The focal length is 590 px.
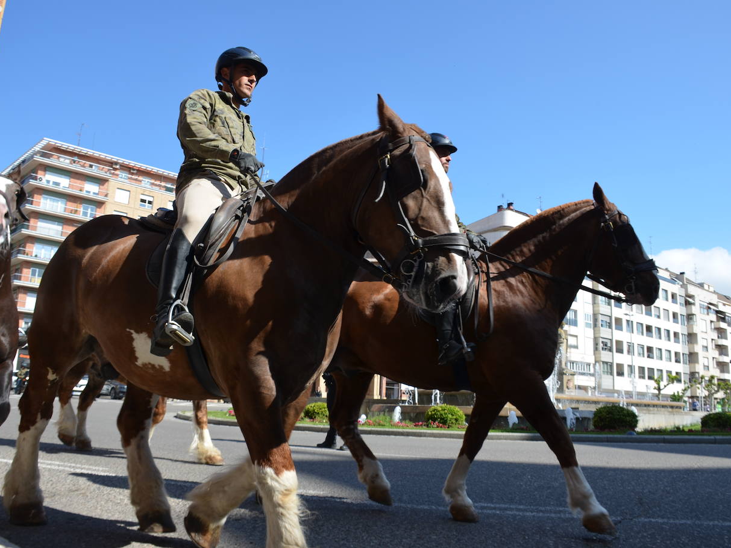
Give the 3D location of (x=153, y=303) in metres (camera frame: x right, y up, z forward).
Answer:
(-1.26, -0.17, 3.53)

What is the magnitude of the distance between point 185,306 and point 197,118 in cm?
149

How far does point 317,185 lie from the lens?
3.44m

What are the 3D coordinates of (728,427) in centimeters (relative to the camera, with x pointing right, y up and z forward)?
(1334, -564, 2198)

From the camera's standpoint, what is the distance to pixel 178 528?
4.01 m

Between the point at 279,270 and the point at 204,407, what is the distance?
556cm

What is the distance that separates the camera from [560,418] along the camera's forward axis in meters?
4.49

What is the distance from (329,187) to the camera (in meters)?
3.40

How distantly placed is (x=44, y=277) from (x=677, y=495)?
20.0 feet

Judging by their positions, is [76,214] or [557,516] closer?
[557,516]

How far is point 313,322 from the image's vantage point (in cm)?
306

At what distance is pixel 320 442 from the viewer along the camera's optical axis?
1386 cm

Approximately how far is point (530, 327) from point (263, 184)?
2484 millimetres

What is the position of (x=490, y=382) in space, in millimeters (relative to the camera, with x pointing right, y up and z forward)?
(1019, -888, 4867)

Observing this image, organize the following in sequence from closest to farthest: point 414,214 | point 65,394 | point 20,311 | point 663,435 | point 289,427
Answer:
point 414,214 → point 289,427 → point 65,394 → point 663,435 → point 20,311

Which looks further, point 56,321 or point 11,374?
point 11,374

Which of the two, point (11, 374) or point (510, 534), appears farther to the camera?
point (11, 374)

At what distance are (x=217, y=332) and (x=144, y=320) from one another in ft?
2.42

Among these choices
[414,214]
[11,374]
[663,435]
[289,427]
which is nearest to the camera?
[414,214]

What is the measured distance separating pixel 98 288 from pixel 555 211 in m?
4.18

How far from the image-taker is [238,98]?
14.8 feet

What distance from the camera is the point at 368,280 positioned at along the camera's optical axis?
5.88 metres

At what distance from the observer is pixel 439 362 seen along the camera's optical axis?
4872 mm
